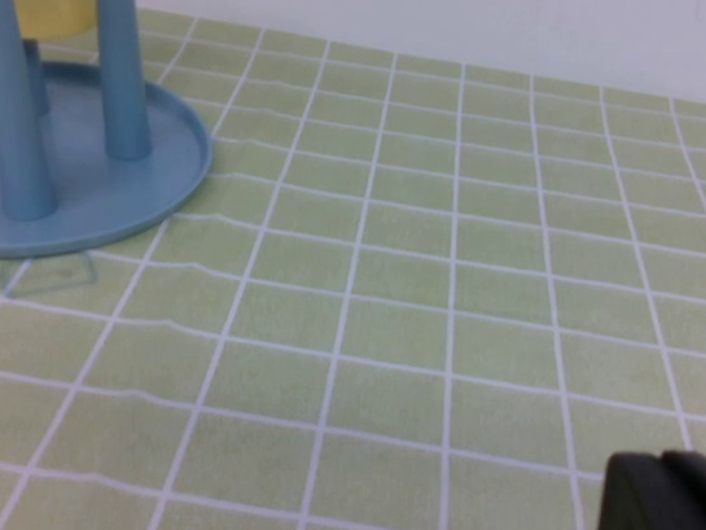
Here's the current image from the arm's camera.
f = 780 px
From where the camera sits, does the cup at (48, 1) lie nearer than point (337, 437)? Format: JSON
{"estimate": false}
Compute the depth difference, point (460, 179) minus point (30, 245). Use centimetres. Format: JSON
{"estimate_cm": 10.8}
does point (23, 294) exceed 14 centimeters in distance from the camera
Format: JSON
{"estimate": true}
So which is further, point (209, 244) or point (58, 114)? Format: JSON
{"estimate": "point (58, 114)"}
